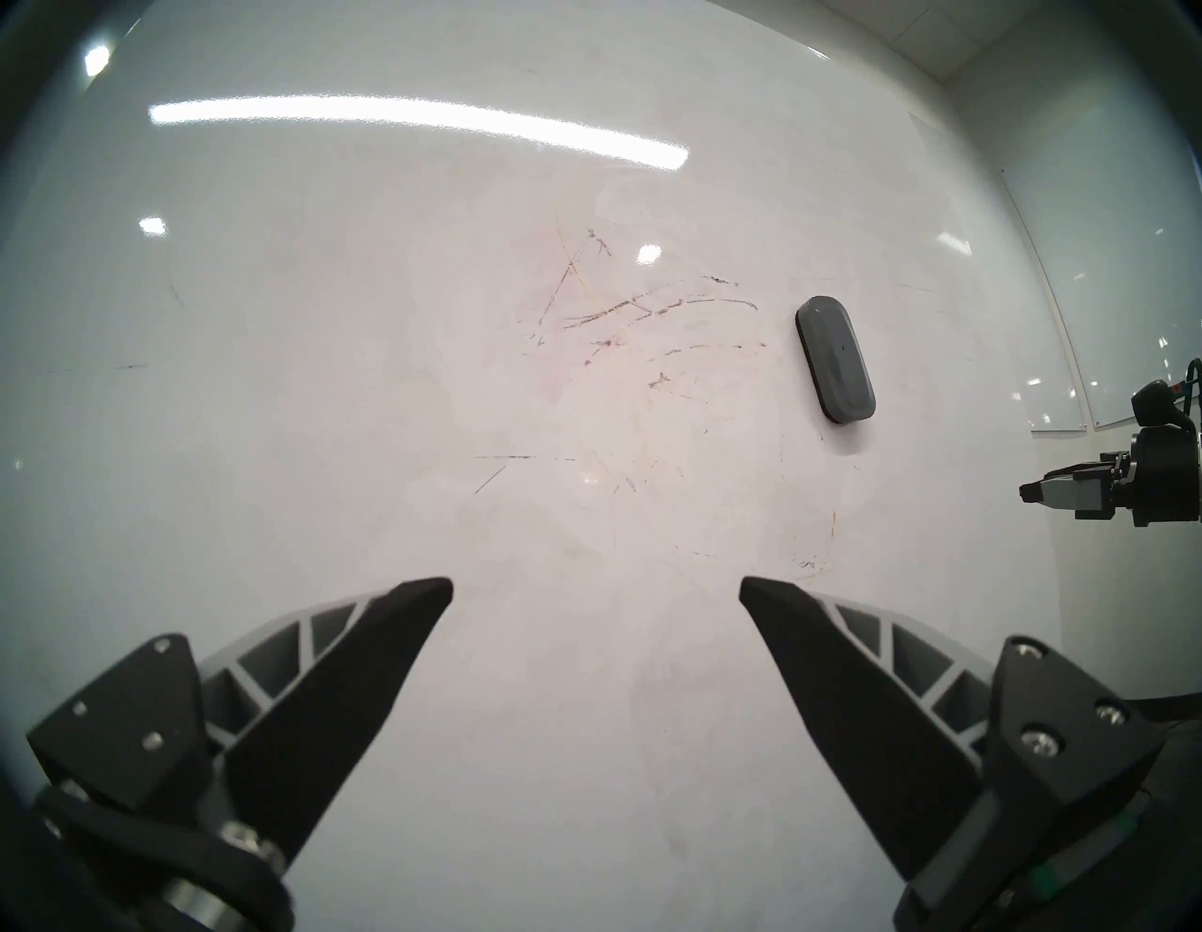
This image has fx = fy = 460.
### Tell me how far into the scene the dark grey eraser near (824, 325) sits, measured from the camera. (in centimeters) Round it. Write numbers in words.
Forty-one centimetres.

